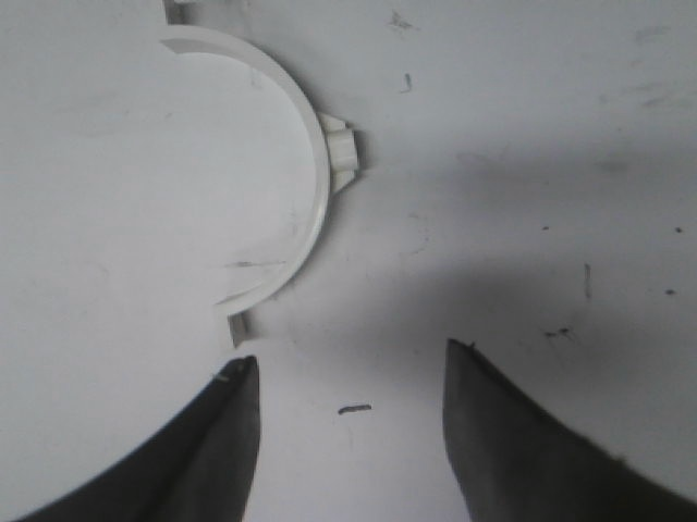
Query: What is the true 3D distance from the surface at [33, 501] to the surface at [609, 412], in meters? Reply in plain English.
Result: I get 0.272 metres.
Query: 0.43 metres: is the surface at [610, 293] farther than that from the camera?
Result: No.
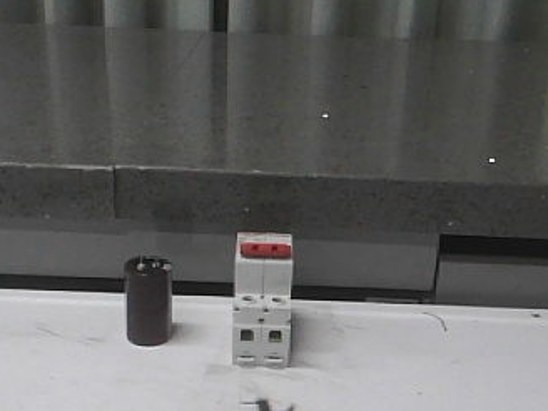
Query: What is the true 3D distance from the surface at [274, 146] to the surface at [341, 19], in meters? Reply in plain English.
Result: I get 0.591 metres.
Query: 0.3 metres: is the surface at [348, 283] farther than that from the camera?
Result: Yes.
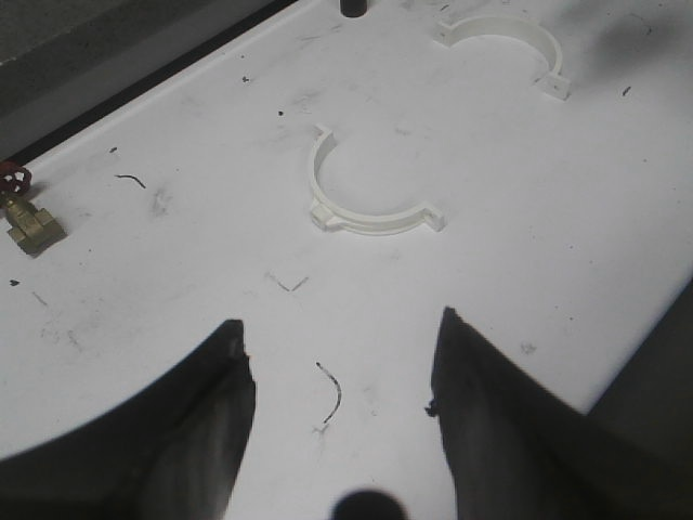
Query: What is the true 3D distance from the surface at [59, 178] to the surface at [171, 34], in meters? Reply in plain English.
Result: I get 0.177 metres.
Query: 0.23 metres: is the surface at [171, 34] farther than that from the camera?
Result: Yes.
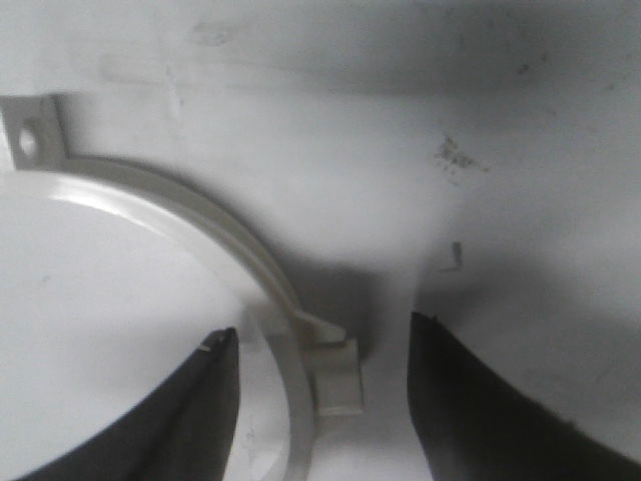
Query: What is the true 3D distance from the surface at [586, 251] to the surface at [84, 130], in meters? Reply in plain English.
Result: I get 0.127 metres.
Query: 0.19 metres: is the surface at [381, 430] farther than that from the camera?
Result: No.
